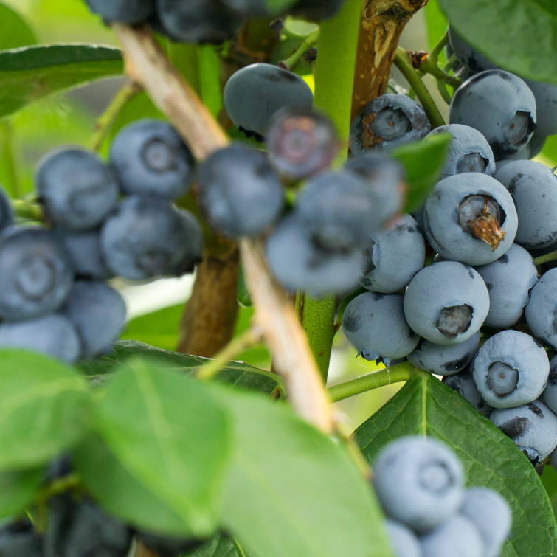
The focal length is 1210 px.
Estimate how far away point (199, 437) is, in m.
0.158
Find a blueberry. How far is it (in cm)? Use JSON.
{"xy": [150, 240], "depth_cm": 17.9}
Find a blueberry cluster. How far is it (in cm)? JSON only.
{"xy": [46, 255], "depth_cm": 18.2}
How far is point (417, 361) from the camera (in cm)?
26.6
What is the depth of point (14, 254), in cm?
17.9
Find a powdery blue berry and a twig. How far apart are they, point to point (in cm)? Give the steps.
Powdery blue berry: pixel (418, 483), depth ~ 17.6 cm
Twig: pixel (251, 248), depth ~ 17.6 cm
Gap in the image plane ~ 4.2 cm
Depth gap = 17.6 - 17.6 = 0.0 cm
Distance = sqrt(gap in the image plane**2 + depth gap**2) = sqrt(4.2**2 + 0.0**2) = 4.2 cm
